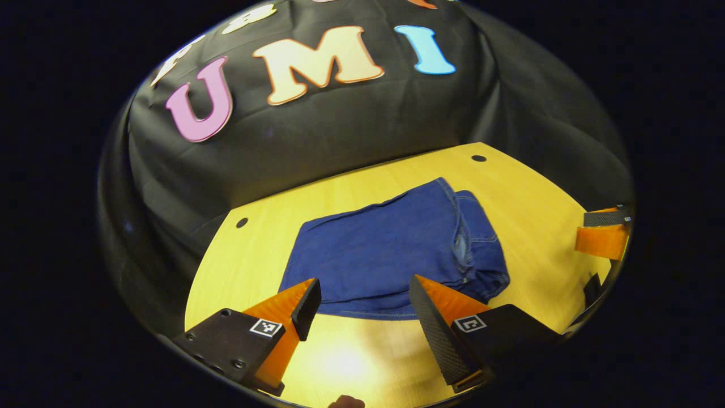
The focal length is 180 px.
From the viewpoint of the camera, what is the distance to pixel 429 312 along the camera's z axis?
91 mm

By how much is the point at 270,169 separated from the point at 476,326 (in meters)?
0.645

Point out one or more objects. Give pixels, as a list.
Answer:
- dark blue jeans (391, 252)
- yellow wooden table (538, 192)

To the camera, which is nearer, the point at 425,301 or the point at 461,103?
the point at 425,301

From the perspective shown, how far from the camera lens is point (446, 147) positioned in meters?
0.596

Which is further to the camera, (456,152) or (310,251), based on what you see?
(456,152)

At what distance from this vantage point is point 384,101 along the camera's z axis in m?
0.449

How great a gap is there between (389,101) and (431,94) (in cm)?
15.4

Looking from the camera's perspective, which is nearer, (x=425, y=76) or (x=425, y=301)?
(x=425, y=301)

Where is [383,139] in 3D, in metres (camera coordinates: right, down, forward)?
(0.070, -0.249, 0.541)

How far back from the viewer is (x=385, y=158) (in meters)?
0.593

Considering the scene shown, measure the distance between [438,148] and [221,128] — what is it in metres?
0.757

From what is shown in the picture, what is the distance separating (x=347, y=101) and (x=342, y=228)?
0.397 m

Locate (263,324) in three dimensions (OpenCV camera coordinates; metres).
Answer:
(-0.050, 0.068, 0.064)

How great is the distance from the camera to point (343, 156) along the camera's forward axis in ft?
1.854

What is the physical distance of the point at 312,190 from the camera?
573 millimetres

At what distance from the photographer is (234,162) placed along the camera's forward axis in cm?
49.2

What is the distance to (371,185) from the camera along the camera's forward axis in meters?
0.508
